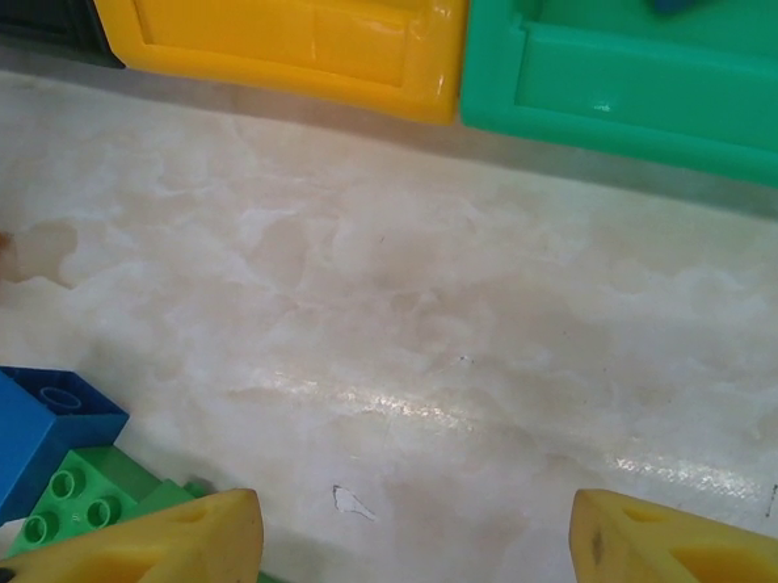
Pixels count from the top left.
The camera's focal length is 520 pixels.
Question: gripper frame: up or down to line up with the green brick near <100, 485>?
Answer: down

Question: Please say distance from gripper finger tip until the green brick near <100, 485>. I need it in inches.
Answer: 4.8 inches

